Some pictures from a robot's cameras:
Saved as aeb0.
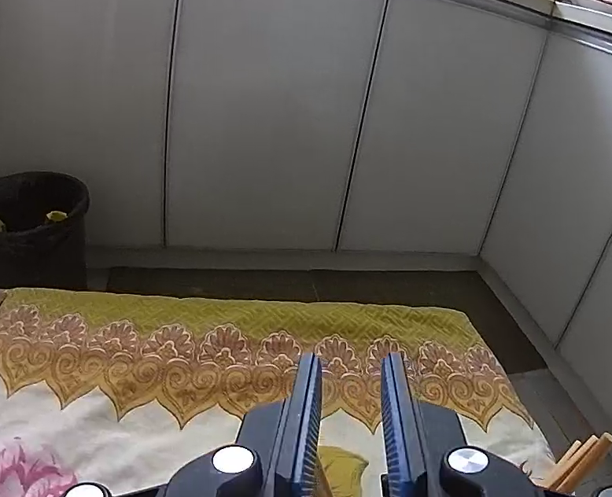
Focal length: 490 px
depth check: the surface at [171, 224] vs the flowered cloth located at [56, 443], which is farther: surface at [171, 224]
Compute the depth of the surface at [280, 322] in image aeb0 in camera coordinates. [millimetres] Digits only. 555
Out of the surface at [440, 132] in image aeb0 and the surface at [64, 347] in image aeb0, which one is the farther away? surface at [440, 132] in image aeb0
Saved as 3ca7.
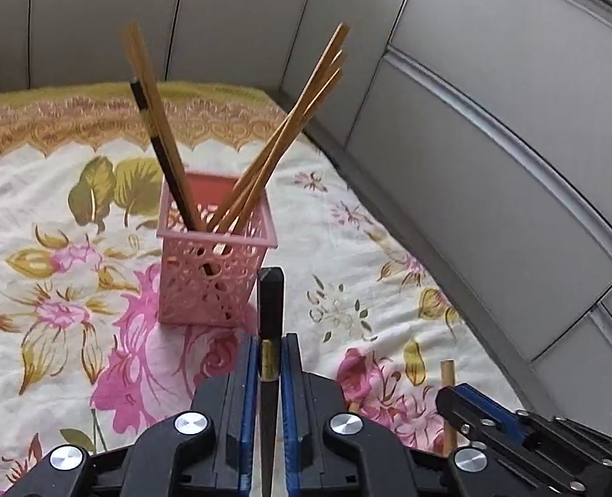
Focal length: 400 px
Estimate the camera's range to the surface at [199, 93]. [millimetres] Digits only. 577
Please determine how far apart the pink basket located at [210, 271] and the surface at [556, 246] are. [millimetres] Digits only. 654
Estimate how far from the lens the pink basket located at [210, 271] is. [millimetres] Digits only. 273
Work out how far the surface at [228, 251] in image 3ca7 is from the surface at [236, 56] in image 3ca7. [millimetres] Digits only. 1056
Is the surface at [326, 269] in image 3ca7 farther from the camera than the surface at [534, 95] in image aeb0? No
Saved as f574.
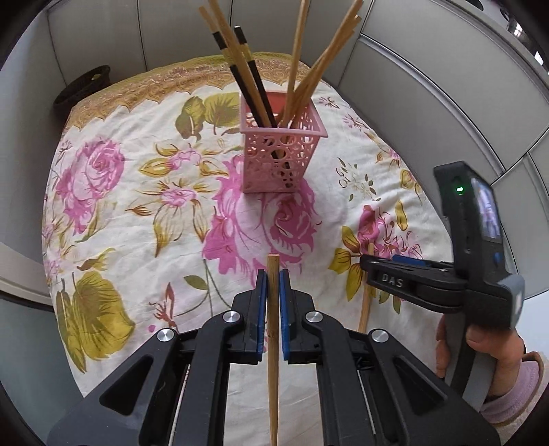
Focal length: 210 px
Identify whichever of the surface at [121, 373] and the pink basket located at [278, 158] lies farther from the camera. pink basket located at [278, 158]
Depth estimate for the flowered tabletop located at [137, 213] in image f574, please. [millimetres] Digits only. 218
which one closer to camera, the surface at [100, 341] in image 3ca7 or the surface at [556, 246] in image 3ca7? surface at [100, 341] in image 3ca7
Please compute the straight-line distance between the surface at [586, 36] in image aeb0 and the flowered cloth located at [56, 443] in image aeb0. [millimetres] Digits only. 1120
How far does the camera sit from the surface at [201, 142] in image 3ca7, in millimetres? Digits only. 495
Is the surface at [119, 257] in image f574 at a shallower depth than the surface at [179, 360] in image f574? No
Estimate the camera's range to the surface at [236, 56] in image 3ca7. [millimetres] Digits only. 1123
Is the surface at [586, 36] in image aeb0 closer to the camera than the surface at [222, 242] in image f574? No
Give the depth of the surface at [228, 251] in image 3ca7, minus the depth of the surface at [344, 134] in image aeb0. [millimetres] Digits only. -745
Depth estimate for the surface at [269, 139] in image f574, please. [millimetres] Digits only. 175
